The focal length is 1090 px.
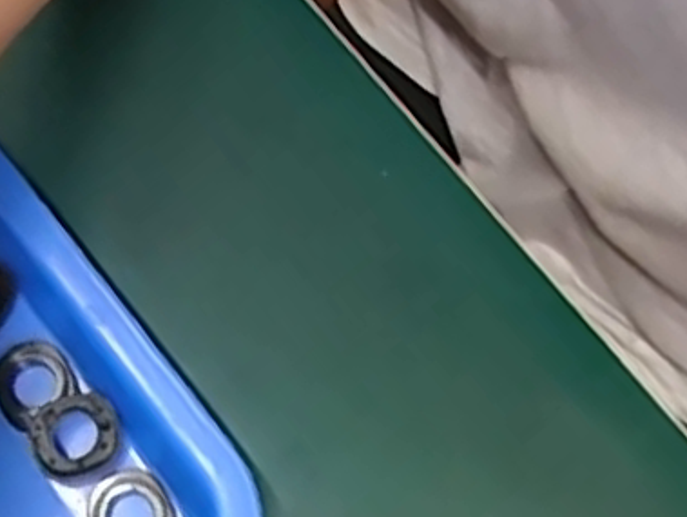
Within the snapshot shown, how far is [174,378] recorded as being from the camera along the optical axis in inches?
12.34

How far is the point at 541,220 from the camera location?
505 mm

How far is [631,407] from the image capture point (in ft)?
1.082

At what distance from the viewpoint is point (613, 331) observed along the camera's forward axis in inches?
20.29

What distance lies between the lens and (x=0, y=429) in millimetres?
330

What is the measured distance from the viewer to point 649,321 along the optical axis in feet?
1.657

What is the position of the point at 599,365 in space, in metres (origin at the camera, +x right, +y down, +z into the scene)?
(0.075, 0.031, 0.333)

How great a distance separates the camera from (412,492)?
1.090ft

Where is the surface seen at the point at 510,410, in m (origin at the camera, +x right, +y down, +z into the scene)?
(0.049, 0.045, 0.335)

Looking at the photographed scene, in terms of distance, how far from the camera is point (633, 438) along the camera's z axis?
1.076ft

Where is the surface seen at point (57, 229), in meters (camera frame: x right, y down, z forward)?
(-0.087, -0.009, 0.326)

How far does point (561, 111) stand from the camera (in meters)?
0.452

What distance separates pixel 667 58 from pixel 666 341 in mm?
186

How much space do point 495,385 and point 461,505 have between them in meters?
0.037
